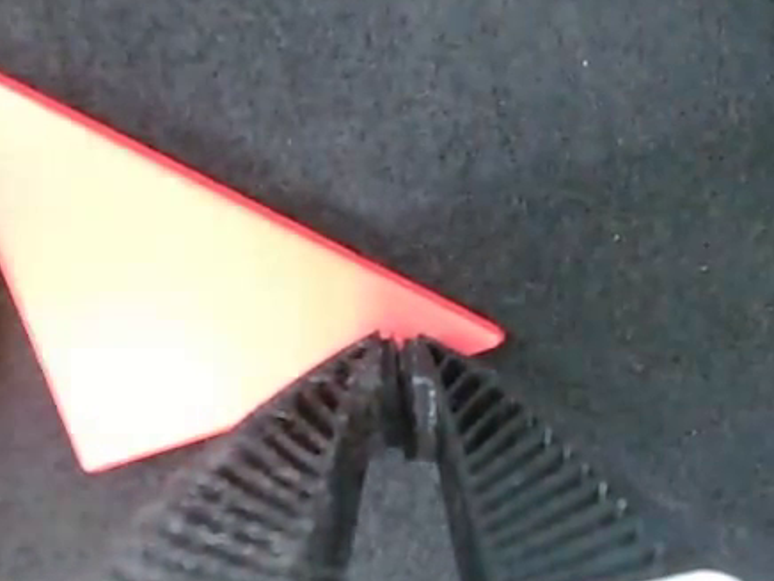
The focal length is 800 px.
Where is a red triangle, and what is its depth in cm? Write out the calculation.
Pixel: (169, 306)
Edge pixels: (78, 457), (216, 184)
Apparent size = sqrt((216 - 78)^2 + (457 - 184)^2) = 306 px
Physical size ≈ 4.9 cm
Depth = focal length * physical size / apparent size = 800 * 4.9 / 306 = 12.8 cm
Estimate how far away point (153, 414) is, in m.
0.127
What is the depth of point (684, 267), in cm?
13.0
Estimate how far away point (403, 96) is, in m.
0.126
